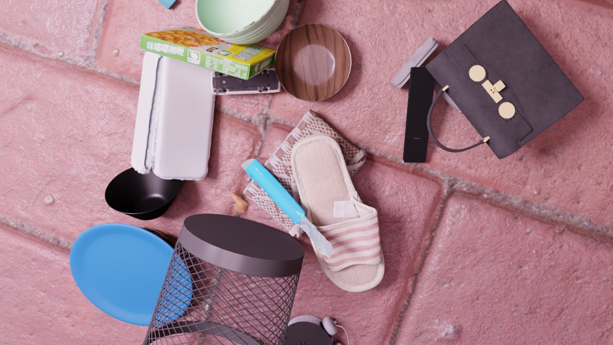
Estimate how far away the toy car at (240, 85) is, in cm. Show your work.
Edge pixels: (212, 83), (278, 80)
True span across the view: about 10.8 cm
Span in pixels = sqrt((278 - 212)^2 + (83 - 80)^2) = 66 px
Focal length: about 440 px
Depth = focal length * true span / span in pixels = 440 * 10.8 / 66 = 72.0 cm
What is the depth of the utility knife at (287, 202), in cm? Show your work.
Edge pixels: (246, 160), (332, 250)
True span across the view: about 19.1 cm
Span in pixels = sqrt((332 - 246)^2 + (250 - 160)^2) = 124 px
Depth = focal length * true span / span in pixels = 440 * 19.1 / 124 = 67.8 cm
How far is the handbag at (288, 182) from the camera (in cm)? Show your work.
Edge pixels: (338, 132), (270, 215)
True span across the view: about 17.4 cm
Span in pixels = sqrt((338 - 270)^2 + (215 - 132)^2) = 107 px
Depth = focal length * true span / span in pixels = 440 * 17.4 / 107 = 71.6 cm
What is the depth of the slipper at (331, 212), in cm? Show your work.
Edge pixels: (318, 134), (362, 291)
True span across the view: about 25.1 cm
Span in pixels = sqrt((362 - 318)^2 + (291 - 134)^2) = 163 px
Depth = focal length * true span / span in pixels = 440 * 25.1 / 163 = 67.8 cm
